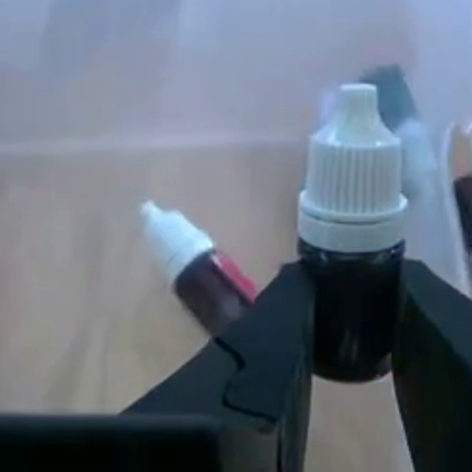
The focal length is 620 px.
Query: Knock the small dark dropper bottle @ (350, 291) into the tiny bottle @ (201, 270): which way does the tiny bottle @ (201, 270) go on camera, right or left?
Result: Left
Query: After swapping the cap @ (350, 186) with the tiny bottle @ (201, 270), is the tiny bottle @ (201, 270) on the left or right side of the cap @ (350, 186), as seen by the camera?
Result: Right
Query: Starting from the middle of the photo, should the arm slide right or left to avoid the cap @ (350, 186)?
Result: Left
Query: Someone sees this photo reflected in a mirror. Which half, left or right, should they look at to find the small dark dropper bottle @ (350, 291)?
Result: Left
